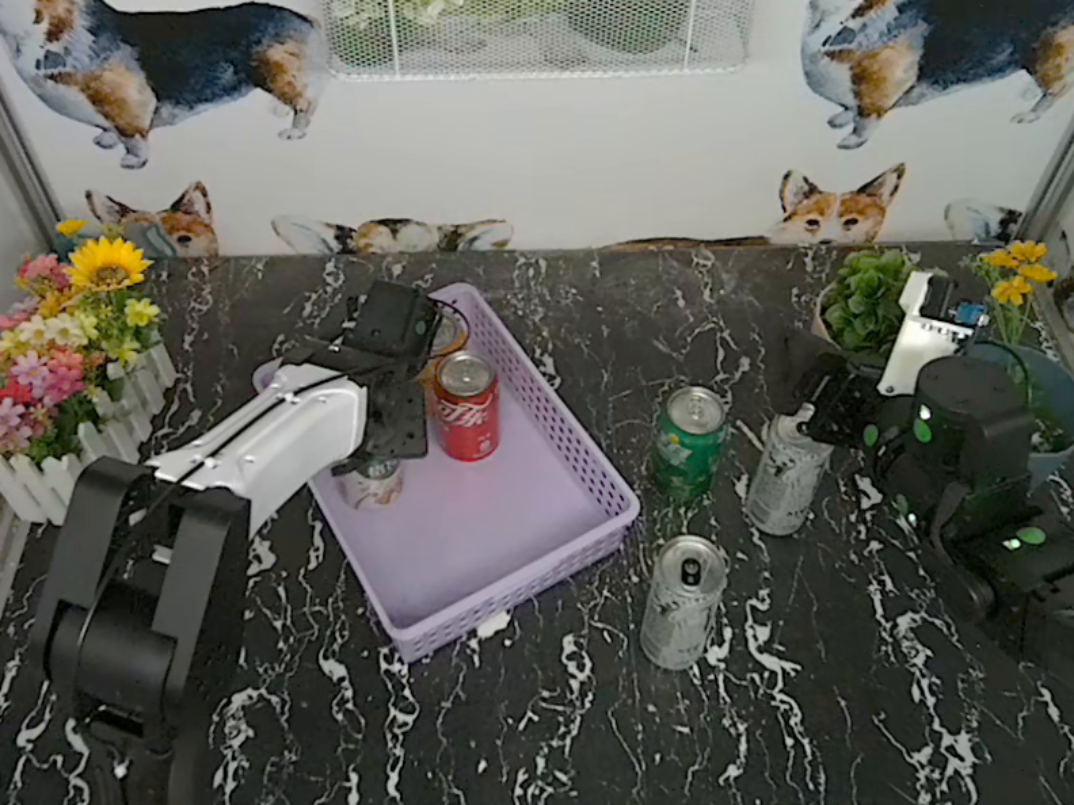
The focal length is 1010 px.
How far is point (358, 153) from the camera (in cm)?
118.6
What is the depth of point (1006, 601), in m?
0.593
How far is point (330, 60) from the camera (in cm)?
94.2
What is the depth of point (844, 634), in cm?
93.4
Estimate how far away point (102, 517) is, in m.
0.529
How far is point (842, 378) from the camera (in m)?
0.723
